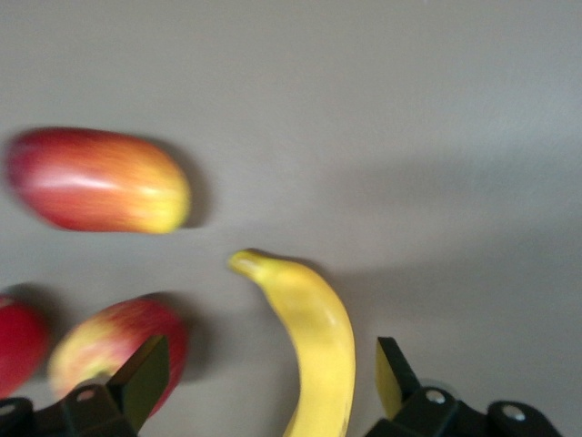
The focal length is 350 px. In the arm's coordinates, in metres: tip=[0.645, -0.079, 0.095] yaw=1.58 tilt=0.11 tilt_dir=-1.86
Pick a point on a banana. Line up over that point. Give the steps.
Banana: at (312, 313)
Going straight down, the gripper lands at: (286, 318)
Gap right in the picture ≈ 0.016 m
Gap up in the picture ≈ 0.003 m
Picture right, in the arm's axes = (cos(yaw), sin(yaw)) = (cos(1.58), sin(1.58)) = (-0.009, 1.000)
Picture up, in the arm's axes = (-sin(yaw), cos(yaw)) = (-1.000, -0.009)
Move = gap right · picture right + gap up · picture up = 0.016 · (-0.009, 1.000) + 0.003 · (-1.000, -0.009) = (-0.003, 0.016) m
New position = tip + move = (0.645, -0.079) + (-0.003, 0.016) = (0.642, -0.063) m
Length of the move = √((-0.003)² + 0.016²) = 0.016 m
Lined up before moving (within 0.02 m)? 0.016 < 0.02, so yes
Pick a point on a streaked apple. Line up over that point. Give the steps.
Streaked apple: at (25, 336)
Going straight down, the gripper lands at: (286, 318)
Gap right in the picture ≈ -0.180 m
Gap up in the picture ≈ -0.016 m
Picture right, in the arm's axes = (cos(yaw), sin(yaw)) = (cos(1.58), sin(1.58)) = (-0.009, 1.000)
Picture up, in the arm's axes = (-sin(yaw), cos(yaw)) = (-1.000, -0.009)
Move = gap right · picture right + gap up · picture up = -0.180 · (-0.009, 1.000) + (-0.016) · (-1.000, -0.009) = (0.018, -0.180) m
New position = tip + move = (0.645, -0.079) + (0.018, -0.180) = (0.663, -0.259) m
Length of the move = √(0.018² + (-0.180)²) = 0.181 m
Lined up before moving (within 0.02 m)? 0.181 ≥ 0.02, so no
